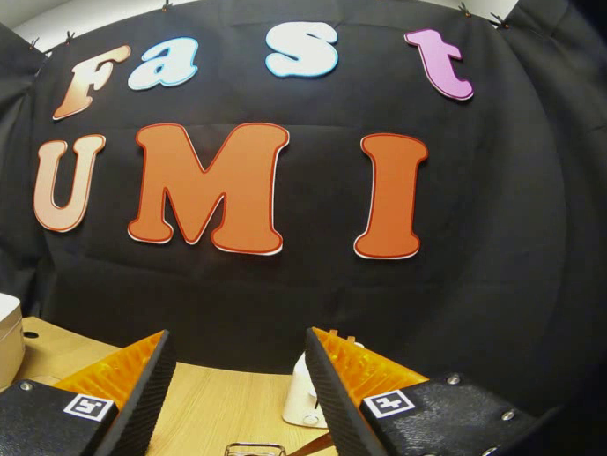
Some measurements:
[request] Where along the depth axis is the spot at pixel 270,275, counting from the camera? In centimeters, please. A rough figure will do. Leave out the unit.
[reply] 60
[request] Where along the depth axis is the spot at pixel 35,46, counting from the camera? In centimeters, please. A rough figure will do. Leave out the unit.
[reply] 58
[request] Where along the depth axis is the spot at pixel 213,41, counting from the camera? In centimeters, please. A rough figure will do. Leave out the unit.
[reply] 60
[request] Where along the depth axis is the spot at pixel 280,63, counting from the camera? In centimeters, please. A rough figure will do. Leave out the unit.
[reply] 59
[request] Where along the depth axis is the spot at pixel 315,48, counting from the camera? In centimeters, please. A rough figure will do. Leave out the unit.
[reply] 60
[request] Where along the depth axis is the spot at pixel 52,210, counting from the camera? In centimeters, please. A rough figure will do. Leave out the unit.
[reply] 56
[request] Let me know the depth of the spot at pixel 271,189. In centimeters, please. A rough figure will do. Leave out the unit.
[reply] 58
